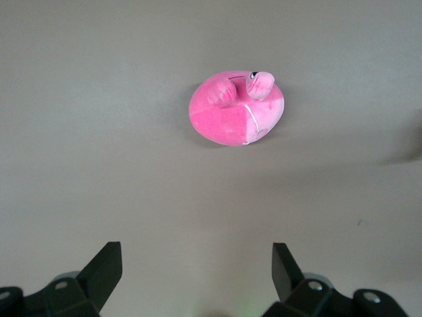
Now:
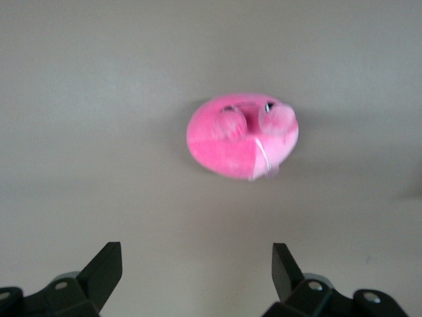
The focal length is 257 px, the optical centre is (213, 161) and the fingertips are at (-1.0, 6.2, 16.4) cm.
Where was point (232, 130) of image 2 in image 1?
[224, 93]
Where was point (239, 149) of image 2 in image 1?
[231, 114]
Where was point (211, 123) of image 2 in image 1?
[208, 94]
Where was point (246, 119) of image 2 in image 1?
[236, 87]
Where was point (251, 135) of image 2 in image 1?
[241, 101]
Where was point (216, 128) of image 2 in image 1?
[211, 94]
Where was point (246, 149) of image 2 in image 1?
[237, 113]
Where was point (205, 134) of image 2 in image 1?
[203, 104]
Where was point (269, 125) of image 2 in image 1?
[253, 88]
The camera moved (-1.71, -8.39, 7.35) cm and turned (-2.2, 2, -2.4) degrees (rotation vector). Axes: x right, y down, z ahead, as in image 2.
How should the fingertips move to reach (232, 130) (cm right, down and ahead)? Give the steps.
In image 1: (224, 93)
Lens distortion: small
Corrected for the turn = (224, 93) rotated by (2.2, -2, 2.4) degrees = (218, 83)
Shift in y = 83 - 130 = -47 px
Pixels from centre = 83 - 161 = -78 px
Depth = (focal length * move down - pixels from centre * move ahead) / shift = (257 * (-8.39) - (-78) * 7.35) / (-47) = (-2156.23 - (-573.3)) / (-47) = -1582.93 / (-47) = 33.7 cm
Right of the camera = (x - centre x) * depth / focal length = (232 - 213) * 33.7 / 257 = 2.5 cm
Down from the camera = (y - centre y) * depth / focal length = (130 - 161) * 33.7 / 257 = -4.1 cm
From the fingertips = (right, down, depth) - fingertips = (2.5, -4.1, 33.7) - (-1.0, 6.2, 16.4) = (3.5, -10.3, 17.3) cm
Would closing now pinch that exact spot? no
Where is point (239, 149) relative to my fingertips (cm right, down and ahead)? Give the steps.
In image 1: (231, 114)
Lens distortion: small
Corrected for the turn = (231, 114) rotated by (2.2, -2, 2.4) degrees = (224, 104)
Shift in y = 104 - 149 = -45 px
Pixels from centre = 104 - 161 = -57 px
Depth = (focal length * move down - pixels from centre * move ahead) / shift = (257 * (-8.39) - (-57) * 7.35) / (-45) = (-2156.23 - (-418.95)) / (-45) = -1737.28 / (-45) = 38.6 cm
Right of the camera = (x - centre x) * depth / focal length = (239 - 213) * 38.6 / 257 = 3.9 cm
Down from the camera = (y - centre y) * depth / focal length = (149 - 161) * 38.6 / 257 = -1.8 cm
From the fingertips = (right, down, depth) - fingertips = (3.9, -1.8, 38.6) - (-1.0, 6.2, 16.4) = (4.9, -8.0, 22.2) cm
Would closing now pinch that exact spot? no
